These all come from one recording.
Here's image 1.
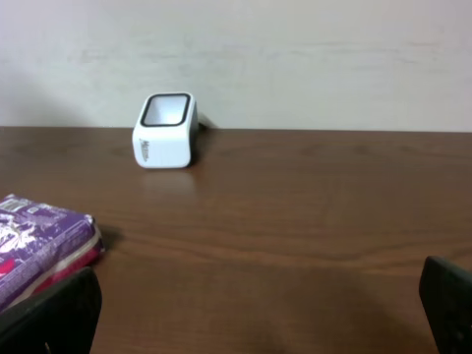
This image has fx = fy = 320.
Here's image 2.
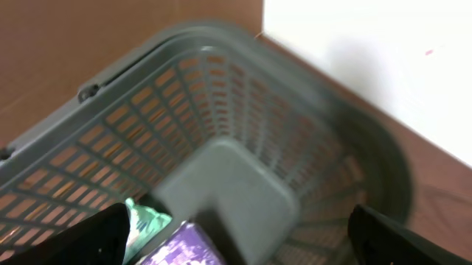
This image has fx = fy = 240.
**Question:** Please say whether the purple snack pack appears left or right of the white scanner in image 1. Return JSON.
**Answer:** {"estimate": "left"}

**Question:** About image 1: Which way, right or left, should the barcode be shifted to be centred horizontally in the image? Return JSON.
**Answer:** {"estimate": "right"}

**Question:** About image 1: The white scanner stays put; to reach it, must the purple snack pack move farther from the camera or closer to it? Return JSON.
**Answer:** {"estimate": "farther"}

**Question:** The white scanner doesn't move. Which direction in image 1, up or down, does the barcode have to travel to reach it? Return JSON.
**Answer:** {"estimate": "up"}

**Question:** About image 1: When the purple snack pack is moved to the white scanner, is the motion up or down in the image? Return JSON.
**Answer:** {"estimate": "up"}

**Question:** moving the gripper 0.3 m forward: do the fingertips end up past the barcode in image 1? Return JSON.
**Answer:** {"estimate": true}

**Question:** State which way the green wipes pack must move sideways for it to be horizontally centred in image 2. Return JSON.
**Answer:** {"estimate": "right"}

